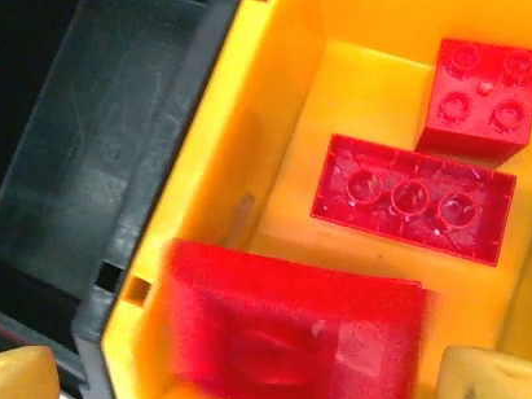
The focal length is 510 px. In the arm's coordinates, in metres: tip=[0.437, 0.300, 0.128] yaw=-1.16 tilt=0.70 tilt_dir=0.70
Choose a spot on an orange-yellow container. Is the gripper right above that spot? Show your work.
Orange-yellow container: pixel (374, 8)
Going straight down, the gripper lands at: (311, 329)
Gap right in the image ~ 0.030 m
Gap up in the image ~ 0.111 m
Image right, in the arm's axes = (cos(yaw), sin(yaw)) = (cos(-1.16), sin(-1.16)) = (0.399, -0.917)
Image up, in the arm's axes = (-sin(yaw), cos(yaw)) = (0.917, 0.399)
Move = gap right * image right + gap up * image up = 0.030 * (0.399, -0.917) + 0.111 * (0.917, 0.399) = (0.114, 0.017) m
Target = tip + move = (0.437, 0.300) + (0.114, 0.017) = (0.551, 0.317) m
Distance to move = sqrt(0.114**2 + 0.017**2) = 0.115 m
Lined up (within 0.02 m)? 0.115 >= 0.02, so no
